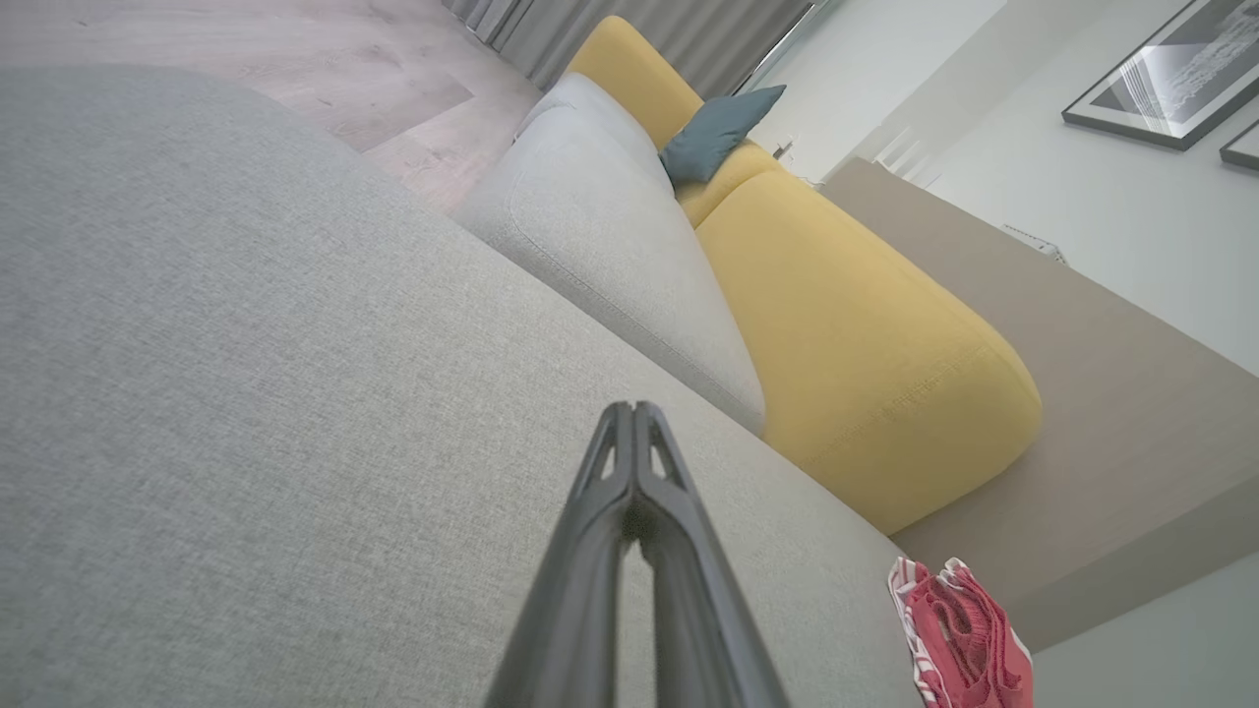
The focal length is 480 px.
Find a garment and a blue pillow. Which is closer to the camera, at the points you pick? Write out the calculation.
Garment: pixel (958, 639), depth ≈ 42.7 cm
Blue pillow: pixel (718, 134), depth ≈ 177.0 cm
Depths: 42.7 < 177.0
Closer to the camera: garment
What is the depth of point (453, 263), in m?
0.358
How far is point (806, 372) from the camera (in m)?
0.867
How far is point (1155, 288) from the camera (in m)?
1.020
